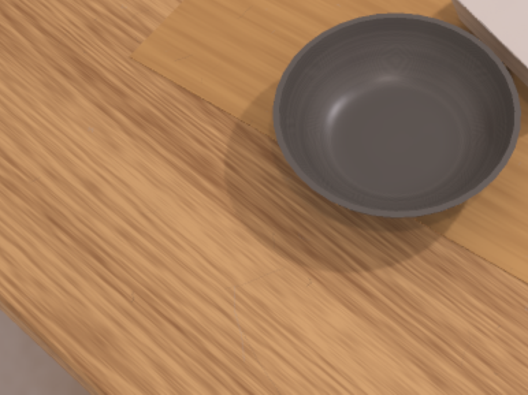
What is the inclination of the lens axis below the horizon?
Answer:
59°
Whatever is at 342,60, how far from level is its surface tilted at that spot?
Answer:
49°
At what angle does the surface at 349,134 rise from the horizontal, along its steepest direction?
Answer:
0°
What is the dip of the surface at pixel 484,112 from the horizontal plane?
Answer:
46°
